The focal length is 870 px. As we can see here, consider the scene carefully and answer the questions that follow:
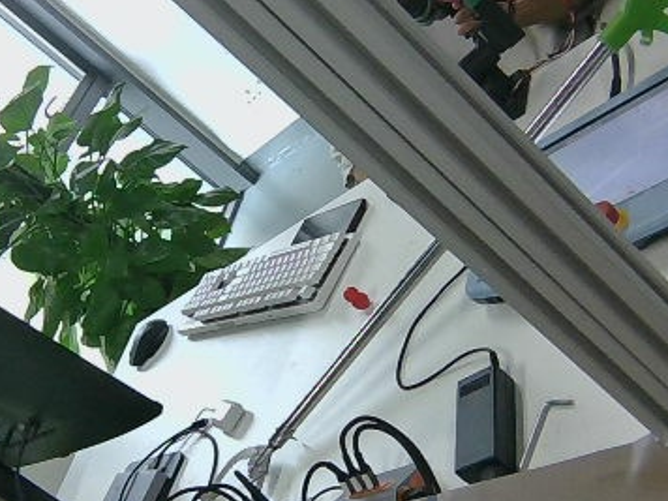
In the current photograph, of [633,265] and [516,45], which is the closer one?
[633,265]

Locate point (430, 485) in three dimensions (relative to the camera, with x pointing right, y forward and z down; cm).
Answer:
(8.2, 74.4, 20.0)

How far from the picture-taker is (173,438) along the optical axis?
1267mm

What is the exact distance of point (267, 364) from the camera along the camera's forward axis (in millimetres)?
1222

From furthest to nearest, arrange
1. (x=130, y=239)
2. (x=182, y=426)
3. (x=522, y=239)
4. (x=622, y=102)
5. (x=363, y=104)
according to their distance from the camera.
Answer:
(x=130, y=239), (x=182, y=426), (x=622, y=102), (x=522, y=239), (x=363, y=104)

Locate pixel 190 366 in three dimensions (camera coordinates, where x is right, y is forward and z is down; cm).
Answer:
(-23.9, 143.7, 19.4)

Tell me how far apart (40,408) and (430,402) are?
517 mm

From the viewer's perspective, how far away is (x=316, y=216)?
140.1 centimetres

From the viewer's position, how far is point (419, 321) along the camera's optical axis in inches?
39.43

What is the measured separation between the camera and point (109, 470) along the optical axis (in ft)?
4.562

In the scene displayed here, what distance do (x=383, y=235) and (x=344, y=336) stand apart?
0.567ft

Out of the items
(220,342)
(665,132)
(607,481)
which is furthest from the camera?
(220,342)

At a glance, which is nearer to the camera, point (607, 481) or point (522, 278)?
point (522, 278)

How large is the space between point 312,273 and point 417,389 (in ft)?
1.155

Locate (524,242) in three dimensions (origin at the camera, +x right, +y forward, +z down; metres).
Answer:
(0.092, 0.438, -0.003)

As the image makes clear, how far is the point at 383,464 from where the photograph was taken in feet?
2.825

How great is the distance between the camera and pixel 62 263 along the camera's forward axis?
2.950 m

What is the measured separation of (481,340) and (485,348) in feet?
0.047

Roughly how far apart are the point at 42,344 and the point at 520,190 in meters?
0.707

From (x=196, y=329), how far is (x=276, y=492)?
54.8 cm

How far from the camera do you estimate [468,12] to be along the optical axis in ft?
3.752

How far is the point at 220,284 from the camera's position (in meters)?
1.483

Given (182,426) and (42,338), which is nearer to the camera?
(42,338)
